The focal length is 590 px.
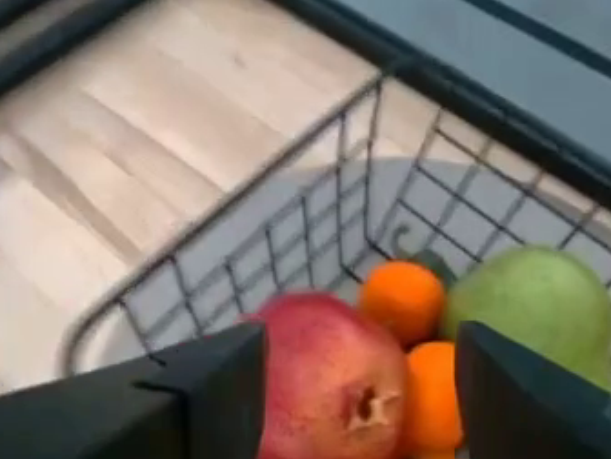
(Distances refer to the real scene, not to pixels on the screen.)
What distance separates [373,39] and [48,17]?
0.831 feet

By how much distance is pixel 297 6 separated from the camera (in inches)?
19.26

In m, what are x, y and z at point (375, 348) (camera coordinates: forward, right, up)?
(0.201, 0.024, -0.041)

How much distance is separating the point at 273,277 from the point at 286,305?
15.2 cm

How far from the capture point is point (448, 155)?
426 mm

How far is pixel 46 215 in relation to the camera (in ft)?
1.241

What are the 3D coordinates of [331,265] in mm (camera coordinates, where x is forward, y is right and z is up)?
(372, 16, -23)

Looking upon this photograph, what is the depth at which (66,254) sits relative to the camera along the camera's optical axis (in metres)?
0.364

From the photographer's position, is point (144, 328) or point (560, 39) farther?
point (560, 39)

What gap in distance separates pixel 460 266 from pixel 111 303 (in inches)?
8.99

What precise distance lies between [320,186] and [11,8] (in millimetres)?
274

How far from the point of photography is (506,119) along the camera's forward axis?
1.449 ft

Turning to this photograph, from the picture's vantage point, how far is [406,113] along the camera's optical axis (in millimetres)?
446

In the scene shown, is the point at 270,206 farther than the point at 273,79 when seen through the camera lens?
No

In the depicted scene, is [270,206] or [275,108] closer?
[270,206]

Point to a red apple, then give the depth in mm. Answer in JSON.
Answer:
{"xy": [322, 410], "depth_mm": 189}

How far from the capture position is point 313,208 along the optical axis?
39.5cm

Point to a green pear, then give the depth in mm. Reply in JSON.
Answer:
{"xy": [533, 306], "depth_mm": 250}

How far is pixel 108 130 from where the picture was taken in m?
0.419
